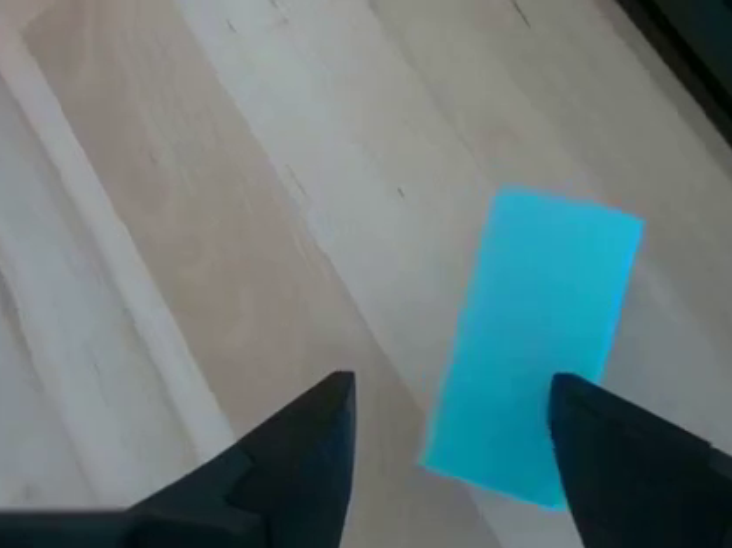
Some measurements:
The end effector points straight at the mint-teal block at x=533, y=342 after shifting 20 mm right and 6 mm up.
